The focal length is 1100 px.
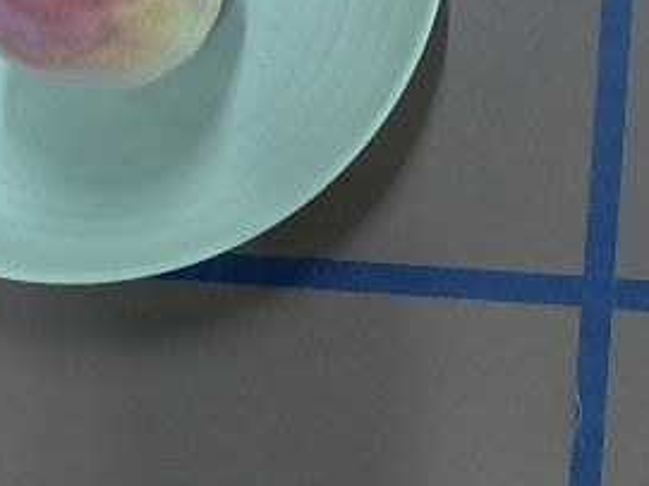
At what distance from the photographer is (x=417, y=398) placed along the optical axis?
1.185 ft

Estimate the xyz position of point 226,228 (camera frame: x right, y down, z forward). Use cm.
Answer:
(-3.1, -0.4, 35.3)

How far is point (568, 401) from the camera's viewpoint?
1.166ft

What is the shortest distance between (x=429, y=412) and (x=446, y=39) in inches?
4.92

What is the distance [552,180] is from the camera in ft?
1.189

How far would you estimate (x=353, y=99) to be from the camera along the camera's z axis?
1.164ft

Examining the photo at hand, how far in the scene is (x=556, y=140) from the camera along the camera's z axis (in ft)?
1.193

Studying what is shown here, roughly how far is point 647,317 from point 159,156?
170 millimetres

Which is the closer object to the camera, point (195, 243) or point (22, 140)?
point (195, 243)

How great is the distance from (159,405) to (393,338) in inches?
3.18

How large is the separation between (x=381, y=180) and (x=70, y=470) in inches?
5.54

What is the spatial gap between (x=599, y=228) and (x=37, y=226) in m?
0.184

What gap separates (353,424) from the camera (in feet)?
1.191

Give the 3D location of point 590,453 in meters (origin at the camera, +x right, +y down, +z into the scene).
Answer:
(0.087, 0.069, 0.353)

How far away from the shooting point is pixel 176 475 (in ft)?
1.208

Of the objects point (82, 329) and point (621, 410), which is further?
point (82, 329)

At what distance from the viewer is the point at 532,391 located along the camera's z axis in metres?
0.357

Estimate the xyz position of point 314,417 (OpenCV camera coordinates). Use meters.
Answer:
(-0.003, 0.058, 0.365)

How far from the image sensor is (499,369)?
1.178ft

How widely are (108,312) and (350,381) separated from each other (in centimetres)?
8.4
